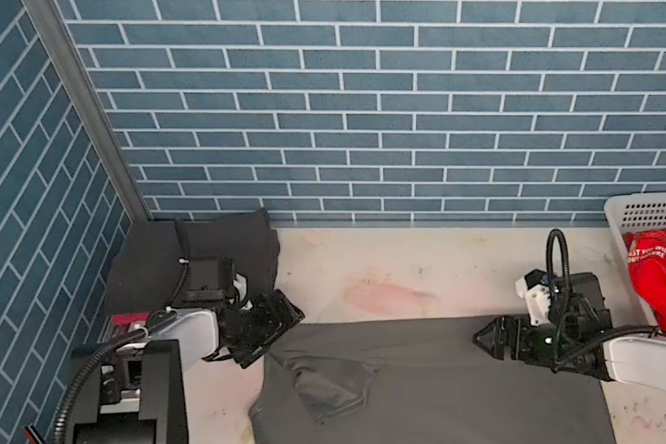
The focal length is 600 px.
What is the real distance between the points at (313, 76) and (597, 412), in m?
0.729
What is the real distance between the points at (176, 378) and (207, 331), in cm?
17.0
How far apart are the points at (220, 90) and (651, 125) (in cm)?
76.9
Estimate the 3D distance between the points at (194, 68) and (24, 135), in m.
0.277
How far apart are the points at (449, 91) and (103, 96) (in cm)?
59.9
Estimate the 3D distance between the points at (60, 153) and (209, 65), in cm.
28.4
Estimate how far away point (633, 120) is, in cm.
108.9
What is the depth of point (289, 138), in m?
1.105
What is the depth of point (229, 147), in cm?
112.3
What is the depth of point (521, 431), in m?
0.946
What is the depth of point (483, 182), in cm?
118.6
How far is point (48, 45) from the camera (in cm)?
93.2
